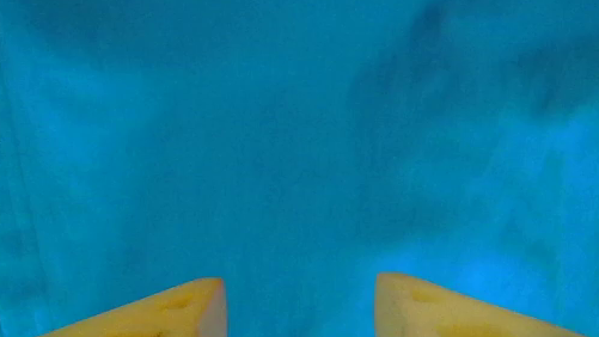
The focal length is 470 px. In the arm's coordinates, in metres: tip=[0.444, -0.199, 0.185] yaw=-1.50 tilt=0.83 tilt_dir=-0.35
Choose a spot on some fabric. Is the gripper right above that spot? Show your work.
Fabric: pixel (292, 110)
Where the gripper would land: (172, 280)
Offset right in the image ≈ 0.064 m
Offset up in the image ≈ 0.095 m
Image right, in the arm's axes = (cos(yaw), sin(yaw)) = (cos(-1.50), sin(-1.50)) = (0.071, -0.997)
Image up, in the arm's axes = (-sin(yaw), cos(yaw)) = (0.997, 0.071)
Move = offset right × image right + offset up × image up = 0.064 × (0.071, -0.997) + 0.095 × (0.997, 0.071) = (0.099, -0.057) m
Goal = tip + move = (0.444, -0.199) + (0.099, -0.057) = (0.543, -0.256) m
Distance to move = √(0.099² + (-0.057)²) = 0.114 m
Lined up (within 0.02 m)? 0.114 ≥ 0.02, so no
